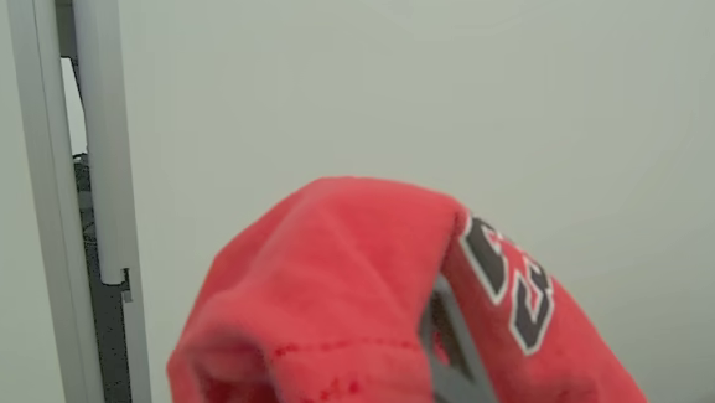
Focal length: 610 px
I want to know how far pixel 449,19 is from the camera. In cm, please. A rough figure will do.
64 cm.

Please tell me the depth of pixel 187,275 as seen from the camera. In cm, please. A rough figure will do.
59 cm.

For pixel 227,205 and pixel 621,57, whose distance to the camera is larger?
Pixel 621,57.

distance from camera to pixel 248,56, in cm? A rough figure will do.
57 cm.

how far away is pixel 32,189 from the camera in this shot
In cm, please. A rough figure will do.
53 cm.

